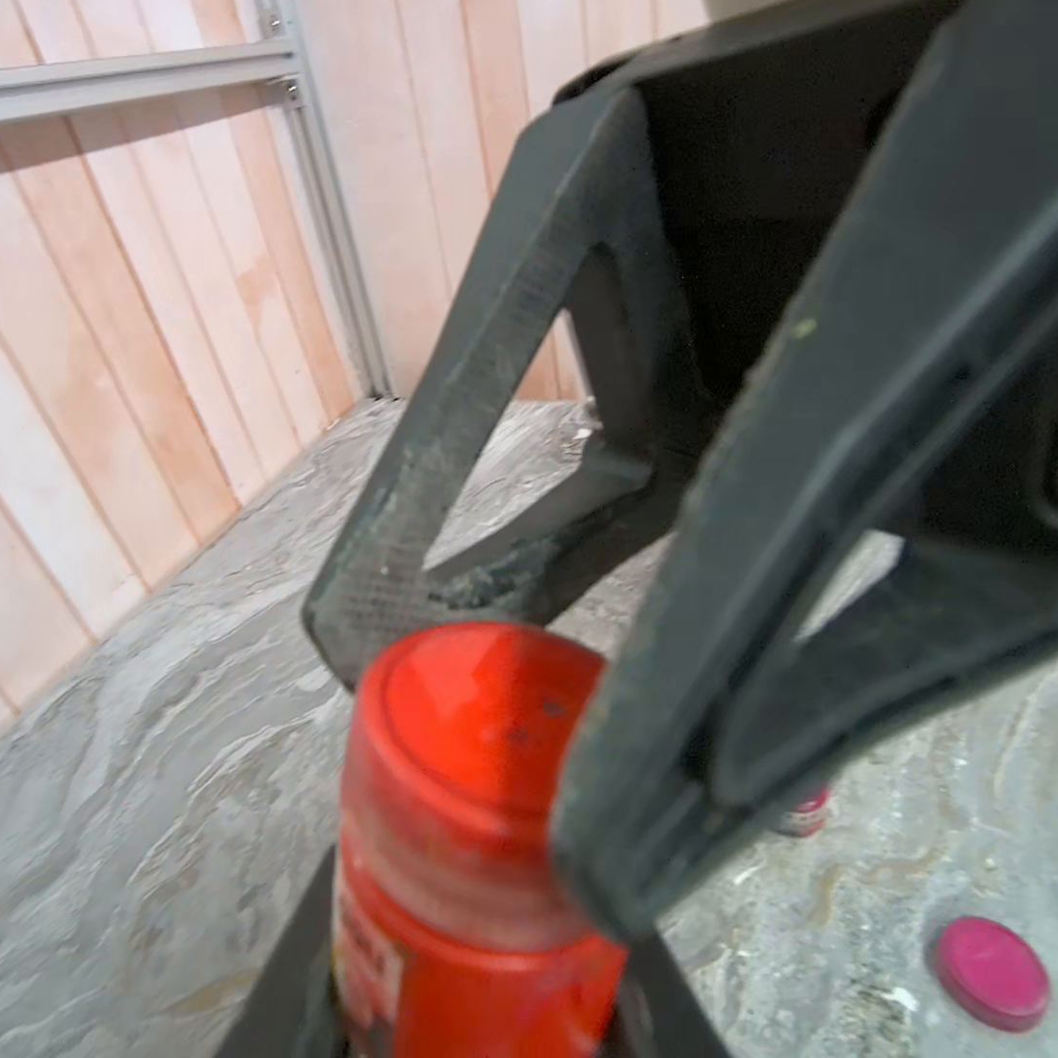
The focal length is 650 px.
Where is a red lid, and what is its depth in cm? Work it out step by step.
Position in the image: (992, 975)
Edge pixels: (965, 1009), (1020, 939)
Size in the image = √((1020 − 965)² + (1009 − 939)²) = 89 px
Actual size ≈ 3.6 cm
Depth = focal length × actual size ÷ size in the image = 650 × 3.6 ÷ 89 = 26.3 cm
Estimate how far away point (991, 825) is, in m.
0.292
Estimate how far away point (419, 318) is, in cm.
79.7
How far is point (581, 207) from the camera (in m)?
0.081
